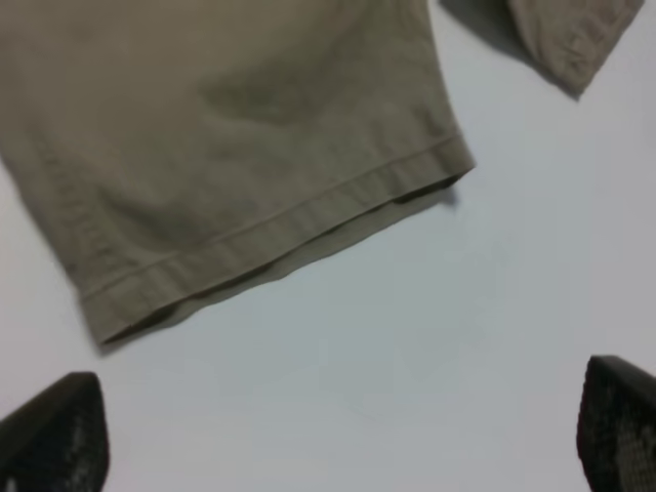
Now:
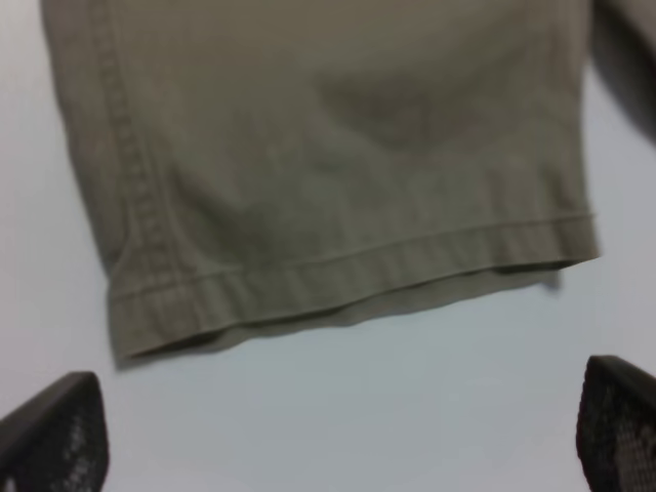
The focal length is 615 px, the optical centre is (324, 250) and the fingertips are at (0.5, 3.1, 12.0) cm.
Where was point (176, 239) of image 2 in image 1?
[118, 242]
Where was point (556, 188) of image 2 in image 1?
[426, 120]
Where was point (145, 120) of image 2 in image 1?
[69, 158]
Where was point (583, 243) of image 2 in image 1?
[459, 159]
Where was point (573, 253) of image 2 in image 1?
[453, 170]
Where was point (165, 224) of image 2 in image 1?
[106, 233]
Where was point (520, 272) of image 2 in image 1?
[417, 197]
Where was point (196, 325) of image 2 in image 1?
[150, 305]
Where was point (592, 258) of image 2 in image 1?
[471, 169]
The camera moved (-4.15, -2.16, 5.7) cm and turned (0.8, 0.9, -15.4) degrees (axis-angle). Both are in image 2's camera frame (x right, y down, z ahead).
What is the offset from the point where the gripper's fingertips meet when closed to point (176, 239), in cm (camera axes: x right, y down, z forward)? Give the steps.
Same point in image 1: (118, 242)
Lens distortion: small
Without the rotation = (118, 242) rotated by (-0.8, -0.9, 15.4) degrees = (116, 195)
Parallax in x = 116 − 176 = -60 px
Pixels from centre = 116 − 324 = -208 px
Depth = (focal length × move right − pixels from centre × move ahead) / parallax = (615 × (-4.15) − (-208) × 5.7) / (-60) = (-2552.25 − (-1185.6)) / (-60) = -1366.65 / (-60) = 22.8 cm
Right of the camera = (x − centre x) × depth / focal length = (176 − 324) × 22.8 / 615 = -5.5 cm
Down from the camera = (y − centre y) × depth / focal length = (239 − 250) × 22.8 / 615 = -0.4 cm
Offset = (right, down, depth) − fingertips = (-5.5, -0.4, 22.8) − (0.5, 3.1, 12.0) = (-6.0, -3.5, 10.8) cm
Would the fingertips close on that exact spot? no
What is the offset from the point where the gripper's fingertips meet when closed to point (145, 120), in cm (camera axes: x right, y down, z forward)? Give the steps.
Same point in image 1: (69, 158)
Lens distortion: small
Without the rotation = (69, 158) rotated by (-0.8, -0.9, 15.4) degrees = (91, 100)
Parallax in x = 91 − 145 = -54 px
Pixels from centre = 91 − 324 = -233 px
Depth = (focal length × move right − pixels from centre × move ahead) / parallax = (615 × (-4.15) − (-233) × 5.7) / (-54) = (-2552.25 − (-1328.1)) / (-54) = -1224.15 / (-54) = 22.7 cm
Right of the camera = (x − centre x) × depth / focal length = (145 − 324) × 22.7 / 615 = -6.6 cm
Down from the camera = (y − centre y) × depth / focal length = (120 − 250) × 22.7 / 615 = -4.8 cm
Offset = (right, down, depth) − fingertips = (-6.6, -4.8, 22.7) − (0.5, 3.1, 12.0) = (-7.1, -7.9, 10.7) cm
Would the fingertips close on that exact spot? no
